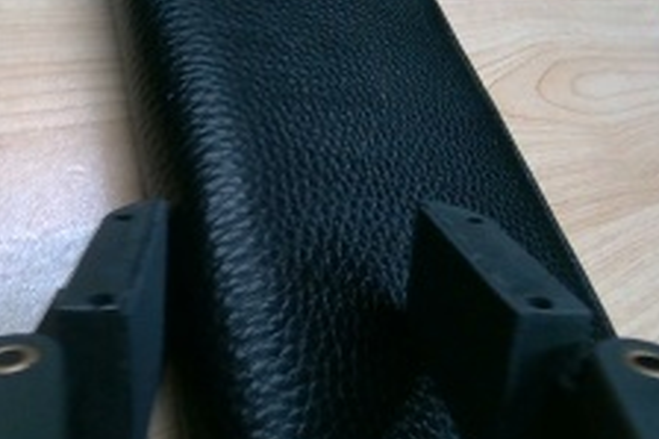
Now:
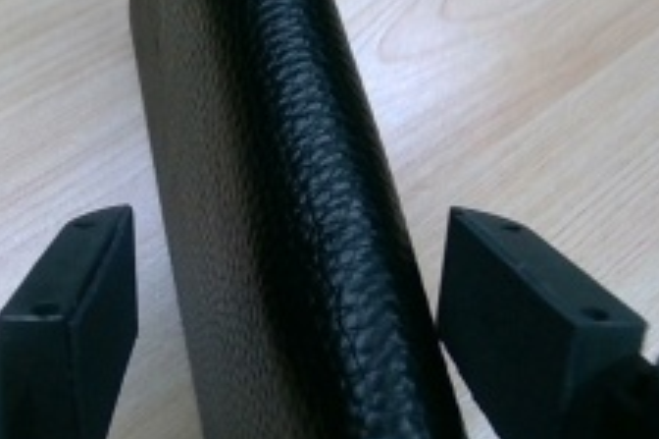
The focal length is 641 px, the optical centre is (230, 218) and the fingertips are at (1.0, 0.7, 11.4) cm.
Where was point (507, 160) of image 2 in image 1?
[607, 248]
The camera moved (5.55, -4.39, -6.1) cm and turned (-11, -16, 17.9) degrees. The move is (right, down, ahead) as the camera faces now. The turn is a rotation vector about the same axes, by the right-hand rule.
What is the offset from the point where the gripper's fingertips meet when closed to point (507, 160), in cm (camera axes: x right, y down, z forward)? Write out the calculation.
Match in image 1: (607, 248)
Lens distortion: small
Corrected for the turn = (607, 248) rotated by (11, 16, -17.9) degrees = (886, -69)
Parallax in x = 886 - 507 = 379 px
Pixels from centre = 886 - 230 = 656 px
Depth = (focal length × move right - pixels from centre × move ahead) / parallax = (641 × 5.55 - 656 × (-6.1)) / 379 = (3557.55 - (-4001.6)) / 379 = 7559.15 / 379 = 19.9 cm
Right of the camera = (x - centre x) × depth / focal length = (507 - 230) × 19.9 / 641 = 8.6 cm
Down from the camera = (y - centre y) × depth / focal length = (160 - 218) × 19.9 / 641 = -1.8 cm
From the fingertips = (right, down, depth) - fingertips = (8.6, -1.8, 19.9) - (1.0, 0.7, 11.4) = (7.6, -2.5, 8.5) cm
Between the fingers? no
